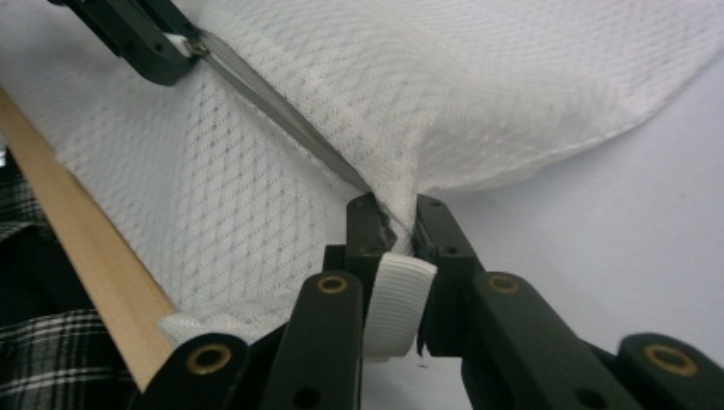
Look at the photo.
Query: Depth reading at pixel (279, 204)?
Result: 0.138 metres
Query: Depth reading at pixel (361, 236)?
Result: 0.084 metres
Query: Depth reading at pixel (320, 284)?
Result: 0.071 metres
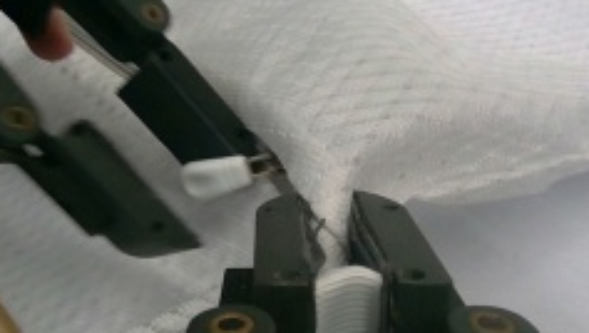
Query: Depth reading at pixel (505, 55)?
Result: 0.204 metres
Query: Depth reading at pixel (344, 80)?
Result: 0.128 metres
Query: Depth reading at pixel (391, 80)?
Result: 0.129 metres
